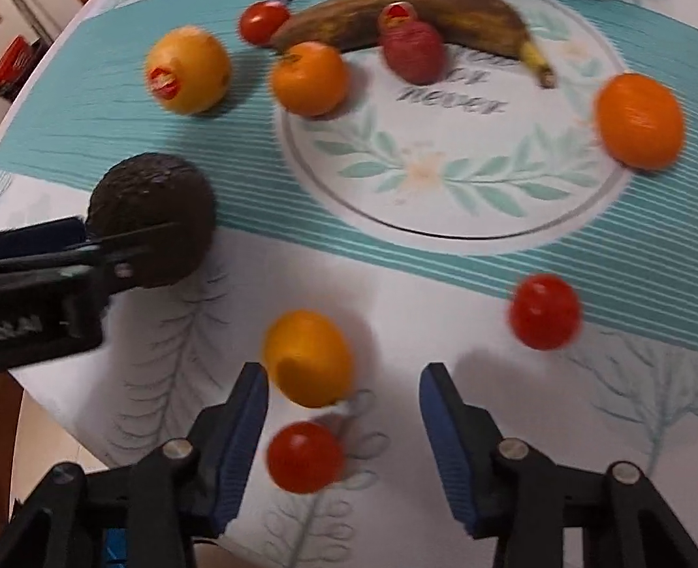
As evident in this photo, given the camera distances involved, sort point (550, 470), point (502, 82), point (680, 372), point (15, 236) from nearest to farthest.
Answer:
point (550, 470), point (680, 372), point (15, 236), point (502, 82)

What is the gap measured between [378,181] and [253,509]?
0.157 meters

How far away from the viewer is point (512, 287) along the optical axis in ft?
0.495

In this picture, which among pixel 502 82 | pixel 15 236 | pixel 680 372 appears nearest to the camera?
pixel 680 372

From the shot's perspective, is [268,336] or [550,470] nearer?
[550,470]

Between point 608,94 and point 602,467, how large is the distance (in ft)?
0.508

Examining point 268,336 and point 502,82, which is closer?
point 268,336

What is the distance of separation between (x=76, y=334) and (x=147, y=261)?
0.041 meters

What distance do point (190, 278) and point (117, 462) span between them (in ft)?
0.356

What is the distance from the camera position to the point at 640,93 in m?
0.121

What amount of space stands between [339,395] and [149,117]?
227 mm

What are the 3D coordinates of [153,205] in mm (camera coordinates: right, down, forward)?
(-77, -30, 141)

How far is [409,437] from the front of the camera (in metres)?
0.145

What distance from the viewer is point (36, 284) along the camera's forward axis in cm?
7.8

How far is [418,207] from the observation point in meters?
0.170

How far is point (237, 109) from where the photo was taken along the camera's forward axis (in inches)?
8.46

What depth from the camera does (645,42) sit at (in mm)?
163

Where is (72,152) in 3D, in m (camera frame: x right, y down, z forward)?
(-0.226, -0.105, 0.255)

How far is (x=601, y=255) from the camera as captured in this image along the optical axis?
0.144 m

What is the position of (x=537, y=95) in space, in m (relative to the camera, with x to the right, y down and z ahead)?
(0.097, -0.095, 0.171)

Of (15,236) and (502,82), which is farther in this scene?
(502,82)

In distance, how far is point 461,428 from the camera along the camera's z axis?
0.278ft

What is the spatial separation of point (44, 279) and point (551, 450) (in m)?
0.175
